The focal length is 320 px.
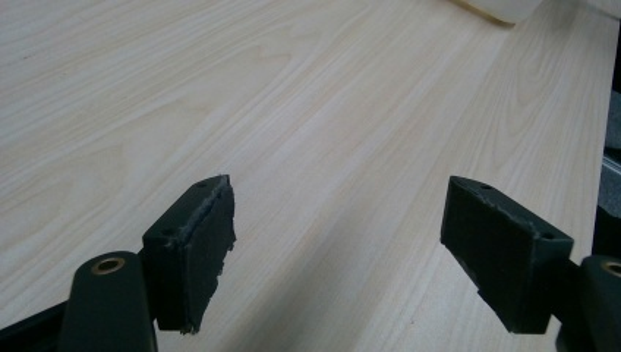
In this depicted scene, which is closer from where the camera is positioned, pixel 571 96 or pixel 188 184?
pixel 188 184

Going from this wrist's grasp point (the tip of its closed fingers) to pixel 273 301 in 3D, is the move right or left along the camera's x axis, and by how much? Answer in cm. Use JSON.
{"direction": "left", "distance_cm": 2.7}

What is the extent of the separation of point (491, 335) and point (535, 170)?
4.97 inches

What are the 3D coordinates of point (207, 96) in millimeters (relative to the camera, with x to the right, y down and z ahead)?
(-65, -51, 203)

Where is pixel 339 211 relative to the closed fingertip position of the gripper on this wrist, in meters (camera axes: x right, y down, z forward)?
(0.006, 0.013, 0.063)

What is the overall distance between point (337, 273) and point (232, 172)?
0.257 feet

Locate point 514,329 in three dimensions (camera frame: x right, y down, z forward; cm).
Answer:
(4.7, 3.5, 7.1)

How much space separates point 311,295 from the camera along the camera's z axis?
5.87 inches

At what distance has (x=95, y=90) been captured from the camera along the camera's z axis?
18.9cm

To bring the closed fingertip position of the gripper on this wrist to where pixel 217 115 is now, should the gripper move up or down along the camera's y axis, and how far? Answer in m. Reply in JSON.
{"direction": "up", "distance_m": 0.044}

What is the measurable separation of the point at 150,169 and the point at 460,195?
150mm

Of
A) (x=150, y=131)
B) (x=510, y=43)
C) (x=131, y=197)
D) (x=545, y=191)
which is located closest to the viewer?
(x=131, y=197)

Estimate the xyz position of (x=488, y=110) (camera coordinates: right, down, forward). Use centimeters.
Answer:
(14.1, -5.1, 24.7)

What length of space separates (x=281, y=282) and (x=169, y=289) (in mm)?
88

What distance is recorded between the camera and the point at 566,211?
20.5 centimetres

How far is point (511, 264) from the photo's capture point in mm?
72

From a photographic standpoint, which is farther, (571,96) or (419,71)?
(571,96)

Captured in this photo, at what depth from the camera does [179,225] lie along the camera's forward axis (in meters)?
0.07

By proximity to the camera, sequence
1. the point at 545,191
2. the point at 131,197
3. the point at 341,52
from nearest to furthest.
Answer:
the point at 131,197
the point at 545,191
the point at 341,52

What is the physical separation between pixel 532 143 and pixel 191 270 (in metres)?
0.26

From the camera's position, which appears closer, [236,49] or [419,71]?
[236,49]

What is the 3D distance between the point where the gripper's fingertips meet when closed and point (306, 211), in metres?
0.06

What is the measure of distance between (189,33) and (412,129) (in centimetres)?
17.5

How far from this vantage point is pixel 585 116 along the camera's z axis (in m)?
0.27

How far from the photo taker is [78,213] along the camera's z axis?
0.491 ft

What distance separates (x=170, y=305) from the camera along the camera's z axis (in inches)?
2.70

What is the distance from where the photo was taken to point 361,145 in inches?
8.02
